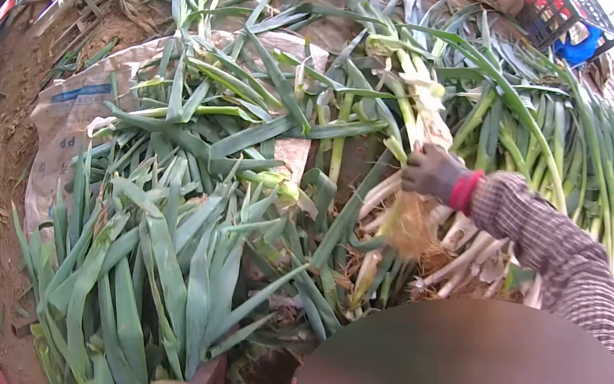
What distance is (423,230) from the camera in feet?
1.380

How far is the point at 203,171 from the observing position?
61.7cm

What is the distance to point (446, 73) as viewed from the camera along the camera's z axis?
66.7cm

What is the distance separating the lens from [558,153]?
45.4 centimetres

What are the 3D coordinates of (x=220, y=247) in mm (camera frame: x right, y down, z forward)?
(-134, 84, 414)

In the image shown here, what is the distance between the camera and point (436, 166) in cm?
41.8

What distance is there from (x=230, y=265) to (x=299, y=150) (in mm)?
344

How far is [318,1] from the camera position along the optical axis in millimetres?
805

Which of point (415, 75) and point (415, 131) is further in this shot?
point (415, 75)

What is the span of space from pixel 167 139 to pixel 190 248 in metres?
0.293

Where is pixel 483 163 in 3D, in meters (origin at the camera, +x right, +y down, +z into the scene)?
(0.393, -0.076, 0.543)

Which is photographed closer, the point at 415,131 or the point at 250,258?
the point at 415,131

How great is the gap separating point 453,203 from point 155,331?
0.495 m

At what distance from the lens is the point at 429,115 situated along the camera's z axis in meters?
0.510

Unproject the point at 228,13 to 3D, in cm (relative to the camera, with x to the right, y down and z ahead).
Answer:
(-27.1, -62.0, 80.3)

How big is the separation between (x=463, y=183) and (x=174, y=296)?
1.488 feet

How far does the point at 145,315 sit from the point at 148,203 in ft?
0.539

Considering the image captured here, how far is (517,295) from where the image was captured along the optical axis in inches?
17.60

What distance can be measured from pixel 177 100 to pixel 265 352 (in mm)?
655

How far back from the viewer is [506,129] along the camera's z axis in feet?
1.831
